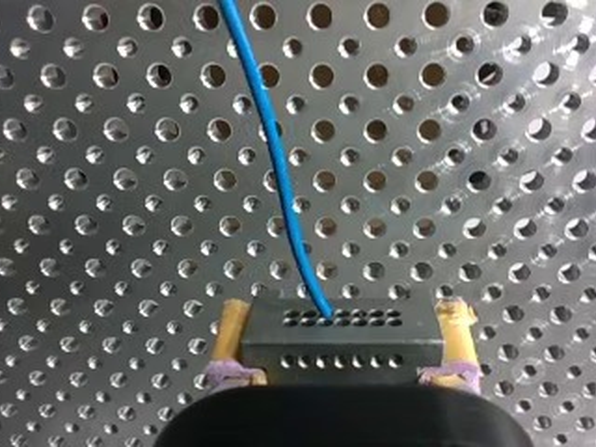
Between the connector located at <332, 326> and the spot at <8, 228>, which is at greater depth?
the spot at <8, 228>

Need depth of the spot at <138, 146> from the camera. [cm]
approximately 22.5 cm

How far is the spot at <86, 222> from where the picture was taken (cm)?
approximately 24.4 cm

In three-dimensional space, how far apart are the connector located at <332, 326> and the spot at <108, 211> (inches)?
approximately 5.6 in

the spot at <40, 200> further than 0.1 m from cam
yes

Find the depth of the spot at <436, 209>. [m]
approximately 0.222 m

